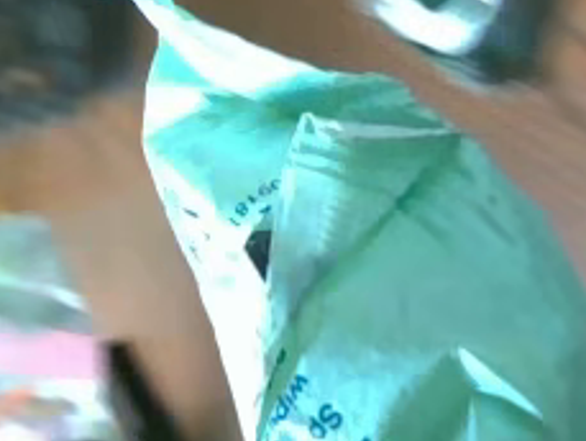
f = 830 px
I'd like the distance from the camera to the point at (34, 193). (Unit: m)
about 1.021 meters
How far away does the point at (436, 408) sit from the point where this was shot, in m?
about 0.081 meters
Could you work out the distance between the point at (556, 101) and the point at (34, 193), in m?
about 0.875 meters
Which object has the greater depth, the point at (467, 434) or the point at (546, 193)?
the point at (546, 193)
